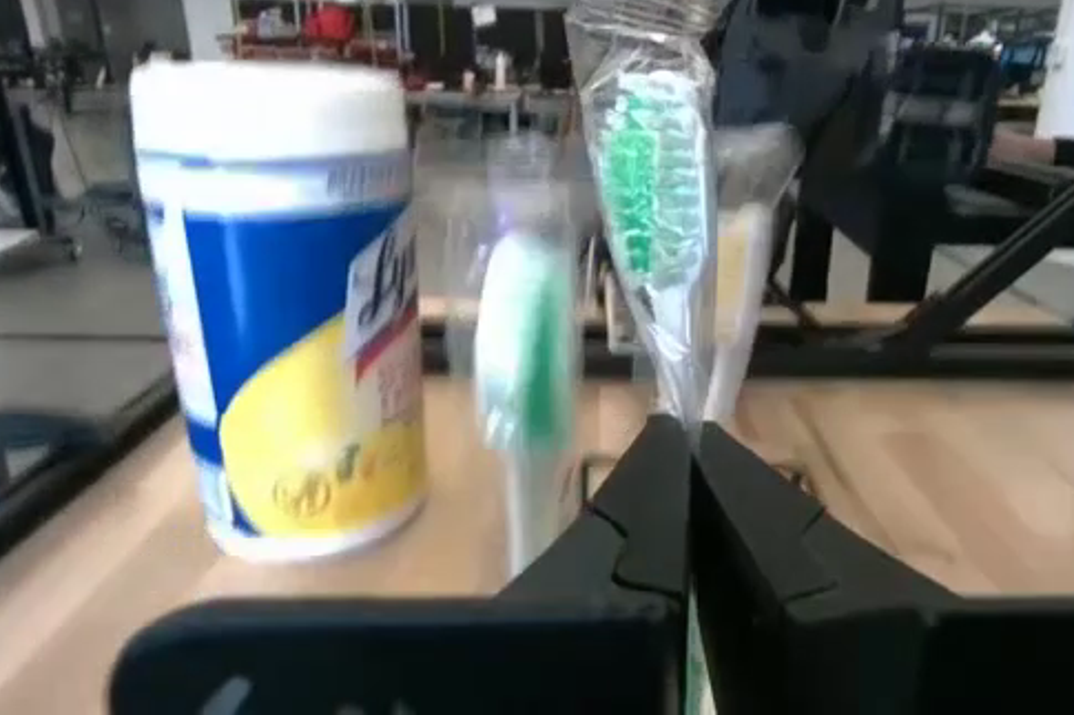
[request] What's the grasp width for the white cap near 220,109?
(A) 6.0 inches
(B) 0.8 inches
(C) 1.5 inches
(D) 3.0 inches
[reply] C
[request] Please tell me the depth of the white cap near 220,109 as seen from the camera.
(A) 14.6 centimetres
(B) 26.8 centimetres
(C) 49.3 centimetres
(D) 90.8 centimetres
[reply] B
